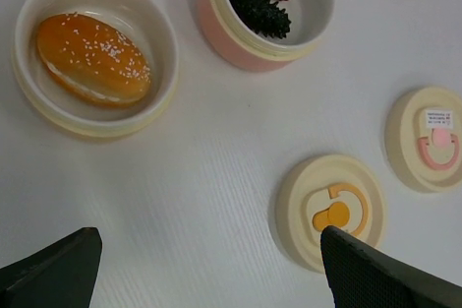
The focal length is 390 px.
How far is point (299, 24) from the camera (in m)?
0.356
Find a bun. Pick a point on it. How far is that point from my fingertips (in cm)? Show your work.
Where the fingertips would meet: pixel (207, 237), depth ≈ 14.9 cm
Bun: pixel (86, 56), depth ≈ 25.1 cm
Forward = object depth − fingertip depth = 25.1 − 14.9 = 10.2 cm
Right of the fingertips ≈ -7.8 cm
Down from the fingertips ≈ -10.5 cm
Total distance = √(forward² + right² + down²) = √(10.2² + (-7.8)² + (-10.5)²) = 16.6 cm
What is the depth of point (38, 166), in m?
0.292
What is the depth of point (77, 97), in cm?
28.4
